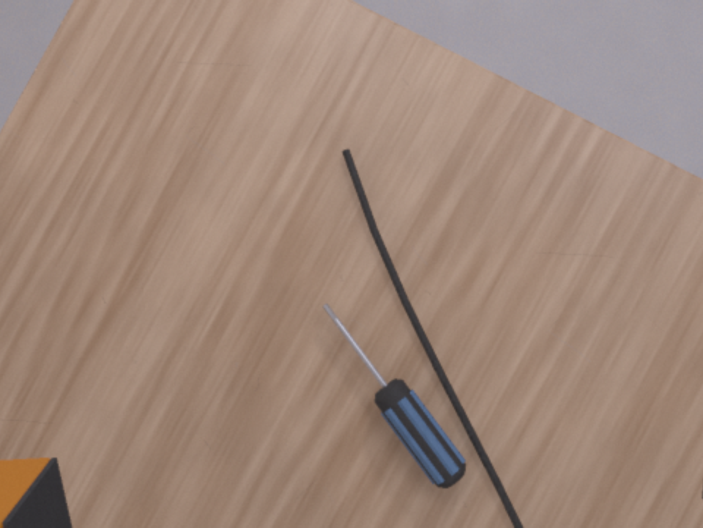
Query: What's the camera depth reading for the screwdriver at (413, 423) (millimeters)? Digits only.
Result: 346
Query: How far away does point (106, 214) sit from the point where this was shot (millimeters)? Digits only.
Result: 391
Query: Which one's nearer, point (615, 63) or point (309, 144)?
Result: point (309, 144)
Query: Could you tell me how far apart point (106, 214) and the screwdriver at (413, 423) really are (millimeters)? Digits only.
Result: 207
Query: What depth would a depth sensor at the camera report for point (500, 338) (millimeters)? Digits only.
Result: 364
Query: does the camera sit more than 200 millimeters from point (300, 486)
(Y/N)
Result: Y
